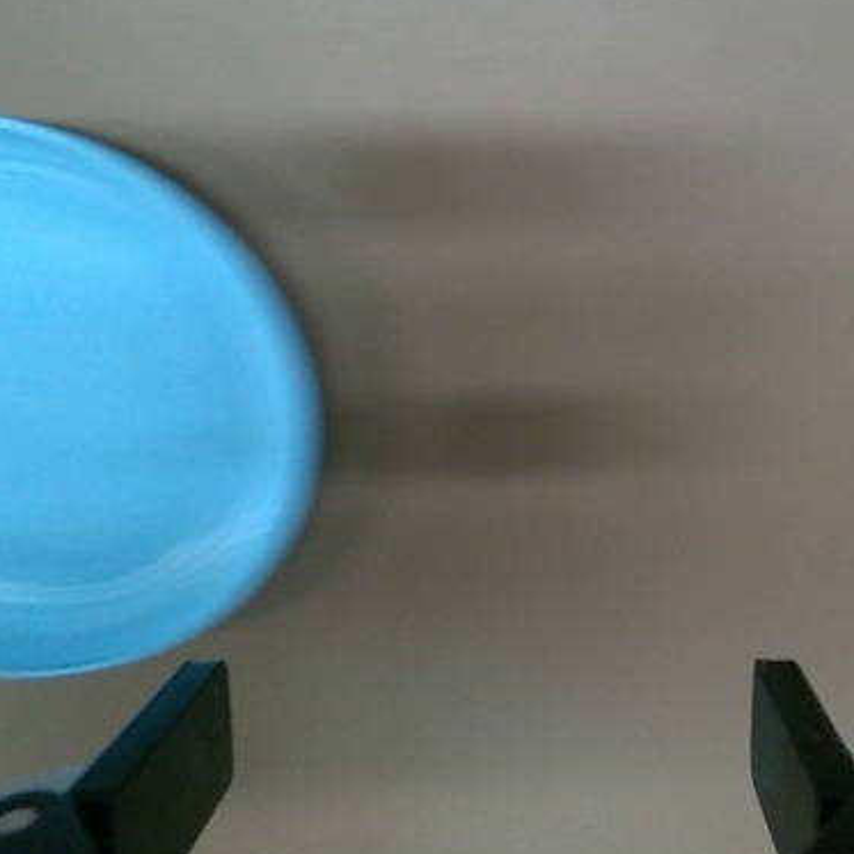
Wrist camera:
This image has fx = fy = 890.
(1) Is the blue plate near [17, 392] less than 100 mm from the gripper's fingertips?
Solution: Nope.
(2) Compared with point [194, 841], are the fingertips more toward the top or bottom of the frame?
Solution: Top.
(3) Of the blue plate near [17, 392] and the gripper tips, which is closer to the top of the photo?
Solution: The blue plate near [17, 392].
